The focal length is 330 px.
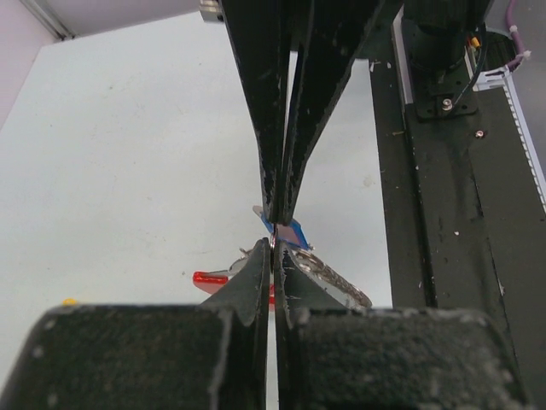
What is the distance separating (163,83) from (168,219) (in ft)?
0.90

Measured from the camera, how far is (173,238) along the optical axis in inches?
17.63

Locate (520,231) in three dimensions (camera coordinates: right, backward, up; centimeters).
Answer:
(25.4, -34.2, -2.5)

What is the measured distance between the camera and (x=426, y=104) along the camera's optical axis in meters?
0.43

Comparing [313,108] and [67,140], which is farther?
[67,140]

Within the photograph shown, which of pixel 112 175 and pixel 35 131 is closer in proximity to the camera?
pixel 112 175

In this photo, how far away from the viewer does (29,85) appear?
0.69m

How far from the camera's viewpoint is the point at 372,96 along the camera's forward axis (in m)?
0.47

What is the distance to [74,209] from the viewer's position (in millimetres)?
515

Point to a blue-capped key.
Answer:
(288,231)

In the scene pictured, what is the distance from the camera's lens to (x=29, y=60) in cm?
72.1

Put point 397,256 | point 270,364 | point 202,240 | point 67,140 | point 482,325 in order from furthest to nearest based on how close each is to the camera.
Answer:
1. point 67,140
2. point 202,240
3. point 397,256
4. point 270,364
5. point 482,325

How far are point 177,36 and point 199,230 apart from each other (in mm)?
423

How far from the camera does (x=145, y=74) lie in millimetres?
616

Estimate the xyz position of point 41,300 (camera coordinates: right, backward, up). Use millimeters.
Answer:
(-325, -457, -128)

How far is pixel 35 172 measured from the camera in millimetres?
573

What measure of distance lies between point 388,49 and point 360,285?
36.4 cm

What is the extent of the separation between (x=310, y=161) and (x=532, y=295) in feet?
0.92
